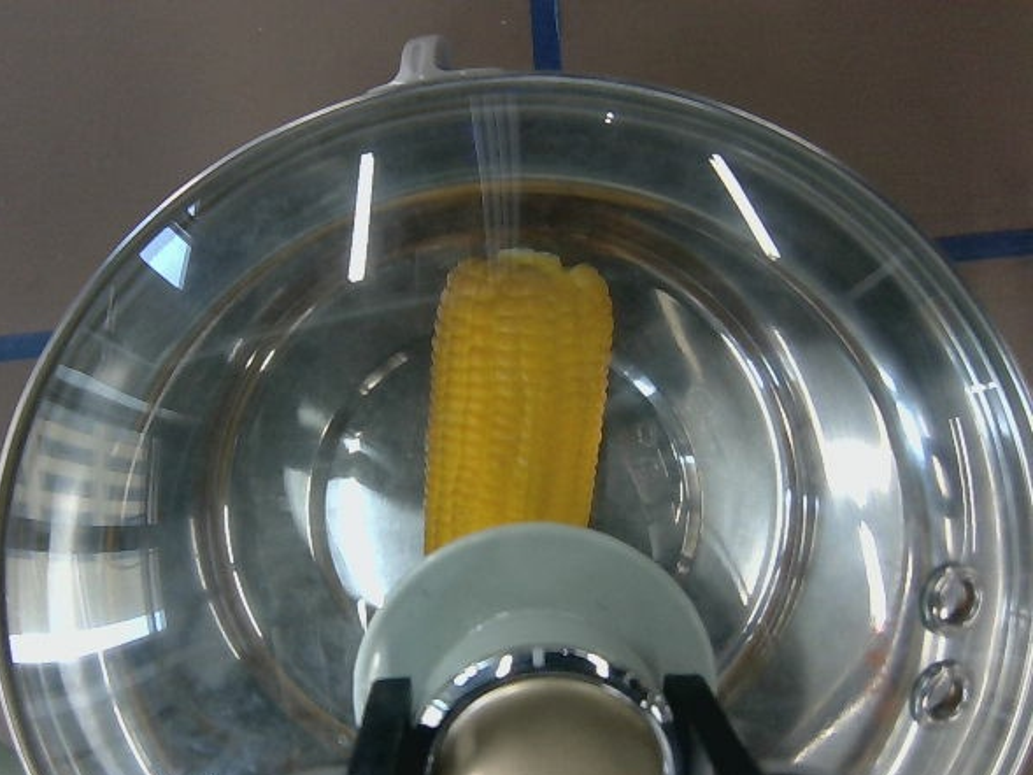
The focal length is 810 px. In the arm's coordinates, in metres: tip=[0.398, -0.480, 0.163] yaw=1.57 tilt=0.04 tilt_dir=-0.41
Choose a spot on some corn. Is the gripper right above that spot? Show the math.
Corn: at (525, 323)
Spot straight below the gripper: (537, 720)
Error right in the image ≈ 0.000 m
Error up in the image ≈ 0.077 m
Image right, in the arm's axes = (cos(yaw), sin(yaw)) = (cos(1.57), sin(1.57)) = (0.001, 1.000)
Image up, in the arm's axes = (-sin(yaw), cos(yaw)) = (-1.000, 0.001)
Move = error right * image right + error up * image up = 0.000 * (0.001, 1.000) + 0.077 * (-1.000, 0.001) = (-0.077, 0.000) m
New position = tip + move = (0.398, -0.480) + (-0.077, 0.000) = (0.321, -0.480) m
Length of the move = sqrt((-0.077)^2 + 0.000^2) = 0.077 m
Lined up (within 0.02 m)? 0.077 >= 0.02, so no
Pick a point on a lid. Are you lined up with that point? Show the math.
Lid: at (816, 451)
Spot straight below the gripper: (537, 720)
Error right in the image ≈ 0.088 m
Error up in the image ≈ 0.038 m
Image right, in the arm's axes = (cos(yaw), sin(yaw)) = (cos(1.57), sin(1.57)) = (0.001, 1.000)
Image up, in the arm's axes = (-sin(yaw), cos(yaw)) = (-1.000, 0.001)
Move = error right * image right + error up * image up = 0.088 * (0.001, 1.000) + 0.038 * (-1.000, 0.001) = (-0.038, 0.088) m
New position = tip + move = (0.398, -0.480) + (-0.038, 0.088) = (0.360, -0.392) m
Length of the move = sqrt((-0.038)^2 + 0.088^2) = 0.096 m
Lined up (within 0.02 m)? 0.096 >= 0.02, so no
